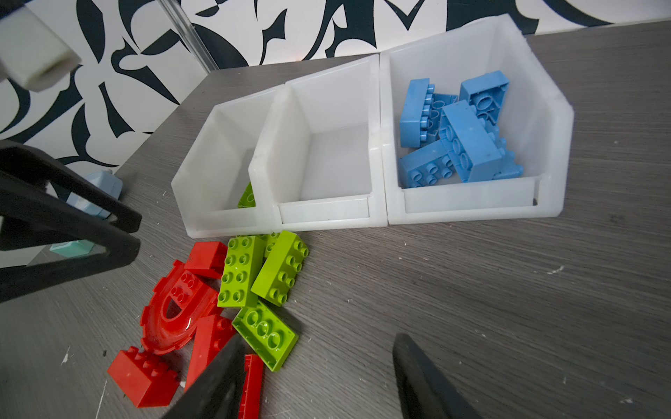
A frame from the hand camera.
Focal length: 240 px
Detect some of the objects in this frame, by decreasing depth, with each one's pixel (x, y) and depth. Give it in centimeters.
white plastic bin: [316, 163]; 32.0 cm
white plastic bin: [209, 184]; 31.9 cm
green toy brick: [247, 200]; 31.5 cm
light blue toy brick: [440, 100]; 27.5 cm
red toy brick: [206, 259]; 26.0 cm
green toy brick: [270, 239]; 25.8 cm
red curved toy piece: [179, 300]; 25.8 cm
green toy brick: [243, 261]; 23.0 cm
light blue toy brick: [423, 166]; 22.3 cm
light blue toy brick: [413, 123]; 22.0 cm
green toy brick: [274, 281]; 21.8 cm
red toy brick: [213, 332]; 21.3 cm
light blue toy brick: [486, 92]; 21.2 cm
green toy brick: [271, 339]; 21.1 cm
red toy brick: [146, 381]; 20.8 cm
light blue toy brick: [475, 155]; 17.5 cm
white plastic bin: [536, 120]; 17.3 cm

